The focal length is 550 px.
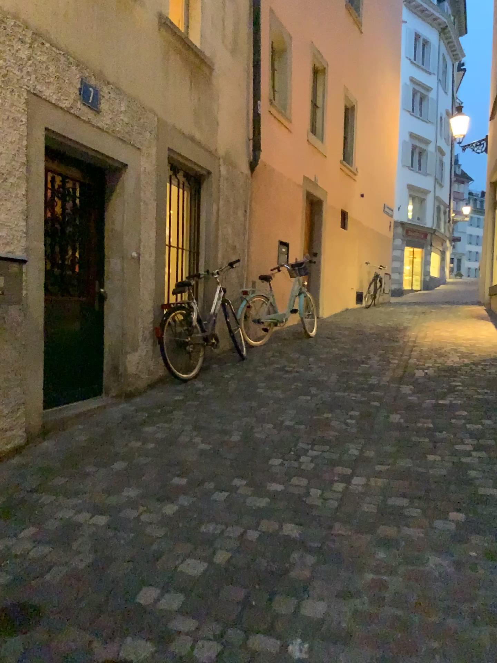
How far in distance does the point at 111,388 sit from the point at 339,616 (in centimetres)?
310

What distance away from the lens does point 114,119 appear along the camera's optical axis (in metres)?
4.23

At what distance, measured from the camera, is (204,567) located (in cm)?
212

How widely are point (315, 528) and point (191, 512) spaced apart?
578 mm

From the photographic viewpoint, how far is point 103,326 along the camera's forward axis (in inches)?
177

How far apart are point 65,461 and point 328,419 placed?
1.77 m

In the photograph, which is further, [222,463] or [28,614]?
[222,463]

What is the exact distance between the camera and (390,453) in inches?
127

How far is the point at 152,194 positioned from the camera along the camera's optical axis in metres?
4.78

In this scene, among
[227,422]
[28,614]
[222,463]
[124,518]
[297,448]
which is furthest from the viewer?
[227,422]

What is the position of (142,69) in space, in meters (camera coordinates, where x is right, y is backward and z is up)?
(-0.88, -4.62, 2.14)

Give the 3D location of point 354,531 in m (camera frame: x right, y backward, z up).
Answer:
(0.46, -2.38, -0.89)

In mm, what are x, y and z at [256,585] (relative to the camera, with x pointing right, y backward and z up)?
(32, -2004, -951)

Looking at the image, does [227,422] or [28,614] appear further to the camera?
[227,422]

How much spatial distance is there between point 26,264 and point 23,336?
0.45 meters

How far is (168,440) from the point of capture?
11.5 feet

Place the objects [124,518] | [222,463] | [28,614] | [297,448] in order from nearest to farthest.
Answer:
1. [28,614]
2. [124,518]
3. [222,463]
4. [297,448]

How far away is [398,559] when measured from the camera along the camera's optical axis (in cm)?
214

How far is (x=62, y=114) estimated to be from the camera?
364 centimetres

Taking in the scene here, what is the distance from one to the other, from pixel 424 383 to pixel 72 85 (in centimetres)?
356

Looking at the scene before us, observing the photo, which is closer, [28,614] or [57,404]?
[28,614]

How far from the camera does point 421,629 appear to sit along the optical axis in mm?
1754

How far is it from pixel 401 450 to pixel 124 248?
2.71 meters
